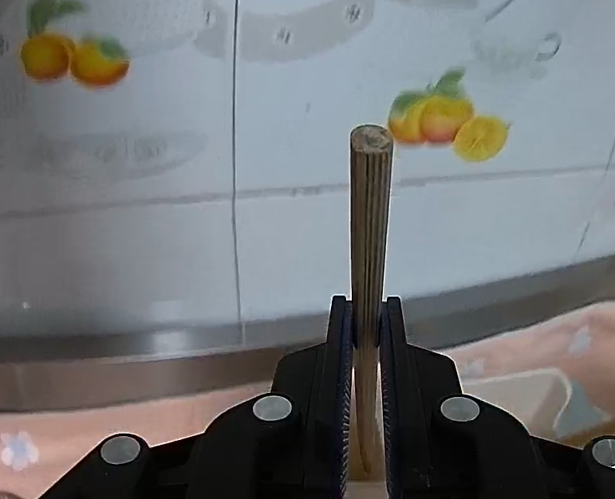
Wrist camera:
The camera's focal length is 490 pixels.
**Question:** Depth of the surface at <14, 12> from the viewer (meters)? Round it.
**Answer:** The depth is 0.21m.

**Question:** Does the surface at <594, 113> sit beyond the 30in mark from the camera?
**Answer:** no

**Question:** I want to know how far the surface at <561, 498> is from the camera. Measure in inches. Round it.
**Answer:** Around 2in.

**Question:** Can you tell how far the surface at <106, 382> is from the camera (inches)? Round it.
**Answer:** Around 14in.

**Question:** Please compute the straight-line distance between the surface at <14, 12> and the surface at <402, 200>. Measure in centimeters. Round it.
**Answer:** They're about 28cm apart.

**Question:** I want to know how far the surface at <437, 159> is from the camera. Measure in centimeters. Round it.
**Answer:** Roughly 33cm.

